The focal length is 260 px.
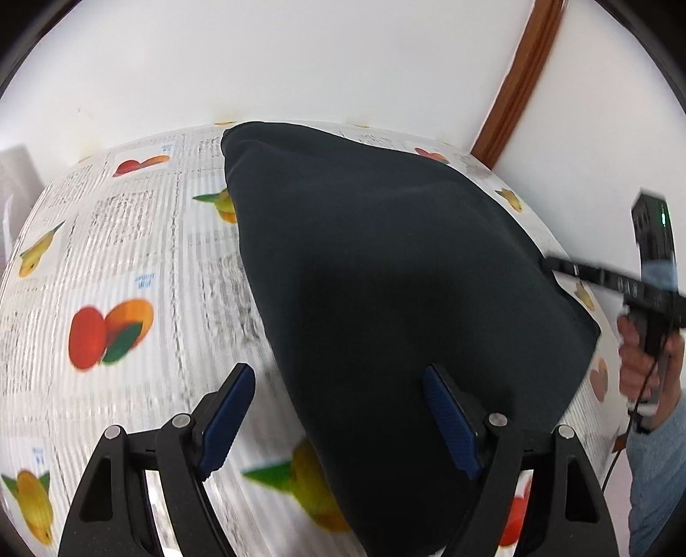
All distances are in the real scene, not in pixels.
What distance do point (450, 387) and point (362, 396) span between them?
0.04 metres

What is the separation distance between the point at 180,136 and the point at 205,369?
0.37 metres

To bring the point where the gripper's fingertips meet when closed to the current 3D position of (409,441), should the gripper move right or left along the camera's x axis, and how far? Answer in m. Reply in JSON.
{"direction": "right", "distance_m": 0.030}

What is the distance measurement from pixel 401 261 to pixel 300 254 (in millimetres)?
56

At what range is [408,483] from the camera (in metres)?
0.09

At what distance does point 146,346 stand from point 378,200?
18.9 centimetres

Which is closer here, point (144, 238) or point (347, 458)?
point (347, 458)

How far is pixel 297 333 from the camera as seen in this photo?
12.1 cm

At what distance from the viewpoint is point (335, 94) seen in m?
0.37

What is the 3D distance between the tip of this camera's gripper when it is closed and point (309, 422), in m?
0.04

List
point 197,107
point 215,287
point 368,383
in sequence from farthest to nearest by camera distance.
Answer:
point 197,107 → point 215,287 → point 368,383

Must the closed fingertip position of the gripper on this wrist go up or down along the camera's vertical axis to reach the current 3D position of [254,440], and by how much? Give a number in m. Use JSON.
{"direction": "down", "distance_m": 0.047}

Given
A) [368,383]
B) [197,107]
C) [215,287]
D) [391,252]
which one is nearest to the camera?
[368,383]

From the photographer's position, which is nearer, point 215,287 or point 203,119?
point 215,287

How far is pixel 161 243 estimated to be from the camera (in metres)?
0.19

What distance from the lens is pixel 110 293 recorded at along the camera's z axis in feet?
0.50

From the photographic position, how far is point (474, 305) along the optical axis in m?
0.14

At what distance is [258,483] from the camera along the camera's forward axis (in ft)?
0.38

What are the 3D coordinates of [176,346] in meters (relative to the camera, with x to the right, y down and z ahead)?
(-0.106, 0.032, 0.150)

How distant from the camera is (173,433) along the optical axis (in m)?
0.06

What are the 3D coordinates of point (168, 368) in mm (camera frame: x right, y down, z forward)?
(-108, 45, 140)

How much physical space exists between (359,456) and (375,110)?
1.824ft

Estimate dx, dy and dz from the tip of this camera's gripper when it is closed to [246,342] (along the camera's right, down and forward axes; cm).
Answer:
(-5.9, -0.6, 3.3)

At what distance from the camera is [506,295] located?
144 mm

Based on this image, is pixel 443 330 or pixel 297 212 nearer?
pixel 443 330

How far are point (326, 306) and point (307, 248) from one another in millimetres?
38

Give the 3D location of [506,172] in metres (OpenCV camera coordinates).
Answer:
(0.458, -0.341, 0.549)
